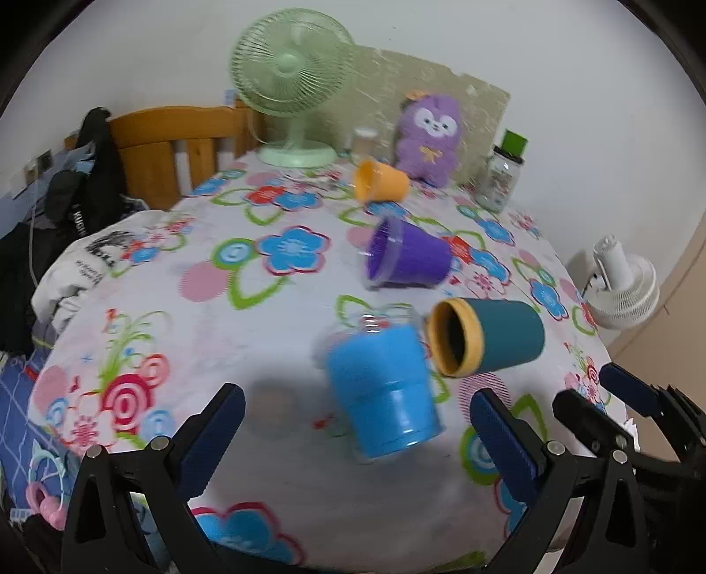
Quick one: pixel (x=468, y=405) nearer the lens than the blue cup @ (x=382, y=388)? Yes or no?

no

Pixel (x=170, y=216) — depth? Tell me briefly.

Relative to the camera, pixel (x=170, y=216) sits at a depth of 31.1 cm.

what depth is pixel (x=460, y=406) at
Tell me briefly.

From the lens, pixel (x=460, y=406) is about 20.4 cm away.

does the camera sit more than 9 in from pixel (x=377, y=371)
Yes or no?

no

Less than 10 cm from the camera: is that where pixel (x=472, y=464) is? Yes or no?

no

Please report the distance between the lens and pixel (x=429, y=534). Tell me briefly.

The camera sees pixel (x=429, y=534) at a depth of 13.1 cm.

